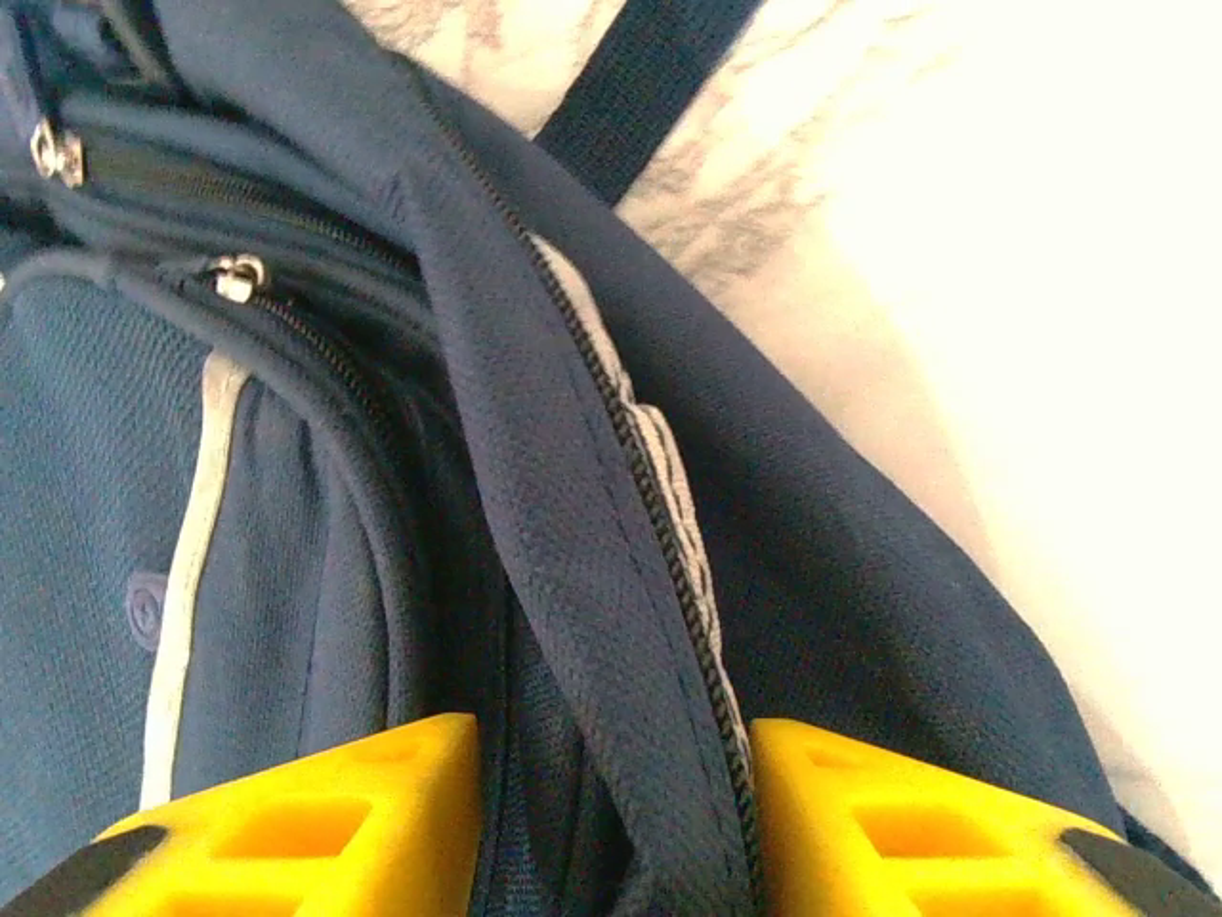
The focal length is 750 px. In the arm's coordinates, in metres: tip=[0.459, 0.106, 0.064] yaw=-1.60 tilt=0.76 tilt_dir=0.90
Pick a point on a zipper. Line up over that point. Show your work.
Zipper: at (638, 463)
Where the gripper would land: (737, 693)
Offset right in the picture: about 0.006 m, after correcting for the viewing angle (in raw pixels, the point is left of the landing spot)
Offset up in the picture: about 0.036 m
Picture right, in the arm's axes = (cos(yaw), sin(yaw)) = (cos(-1.60), sin(-1.60)) = (-0.029, -1.000)
Picture up, in the arm's axes = (-sin(yaw), cos(yaw)) = (1.000, -0.029)
Move = offset right * picture right + offset up * picture up = 0.006 * (-0.029, -1.000) + 0.036 * (1.000, -0.029) = (0.036, -0.007) m
New position = tip + move = (0.459, 0.106) + (0.036, -0.007) = (0.495, 0.099) m
Length of the move = sqrt(0.036^2 + (-0.007)^2) = 0.037 m
Lined up before moving (within 0.02 m)? 0.037 >= 0.02, so no
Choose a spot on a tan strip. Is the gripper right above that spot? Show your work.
Tan strip: at (226, 377)
Where the gripper would land: (737, 693)
Offset right in the picture: about -0.070 m
Offset up in the picture: about 0.050 m
Picture right, in the arm's axes = (cos(yaw), sin(yaw)) = (cos(-1.60), sin(-1.60)) = (-0.029, -1.000)
Picture up, in the arm's axes = (-sin(yaw), cos(yaw)) = (1.000, -0.029)
Move = offset right * picture right + offset up * picture up = -0.070 * (-0.029, -1.000) + 0.050 * (1.000, -0.029) = (0.052, 0.069) m
New position = tip + move = (0.459, 0.106) + (0.052, 0.069) = (0.511, 0.175) m
Length of the move = sqrt(0.052^2 + 0.069^2) = 0.086 m
Lined up (within 0.02 m)? 0.086 >= 0.02, so no
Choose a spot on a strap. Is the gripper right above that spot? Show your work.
Strap: at (659, 48)
Where the gripper would land: (737, 693)
Offset right in the picture: about -0.021 m
Offset up in the picture: about 0.112 m
Picture right, in the arm's axes = (cos(yaw), sin(yaw)) = (cos(-1.60), sin(-1.60)) = (-0.029, -1.000)
Picture up, in the arm's axes = (-sin(yaw), cos(yaw)) = (1.000, -0.029)
Move = offset right * picture right + offset up * picture up = -0.021 * (-0.029, -1.000) + 0.112 * (1.000, -0.029) = (0.113, 0.018) m
New position = tip + move = (0.459, 0.106) + (0.113, 0.018) = (0.572, 0.124) m
Length of the move = sqrt(0.113^2 + 0.018^2) = 0.114 m
Lined up (within 0.02 m)? 0.114 >= 0.02, so no
